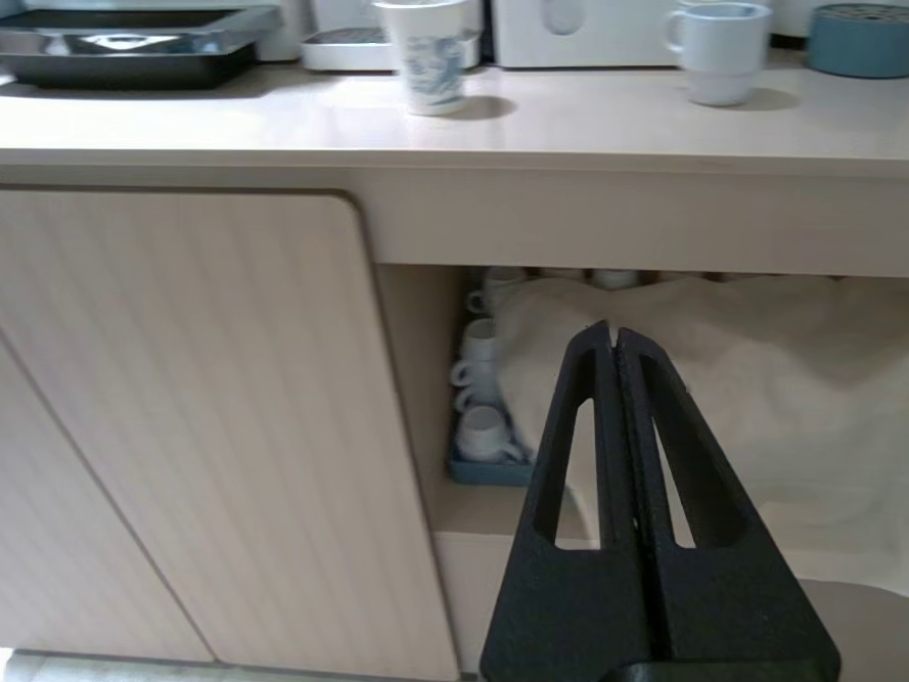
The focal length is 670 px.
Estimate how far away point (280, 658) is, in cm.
107.4
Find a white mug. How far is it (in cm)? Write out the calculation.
Pixel: (485, 441)
Edges: (456, 435), (511, 435)
Size in the image = 511 - 456 = 55 px
Physical size: about 7.5 cm
Distance from the camera = focal length * physical size / size in the image = 670 * 7.5 / 55 = 91.4 cm
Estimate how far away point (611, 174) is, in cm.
53.7
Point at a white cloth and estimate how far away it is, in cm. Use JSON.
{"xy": [879, 387], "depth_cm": 77.5}
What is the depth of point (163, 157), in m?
0.555
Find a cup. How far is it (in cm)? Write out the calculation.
Pixel: (716, 32)
Edges: (677, 54), (766, 54)
Size in the image = 766 - 677 = 89 px
Physical size: about 7.8 cm
Distance from the camera = focal length * physical size / size in the image = 670 * 7.8 / 89 = 58.7 cm
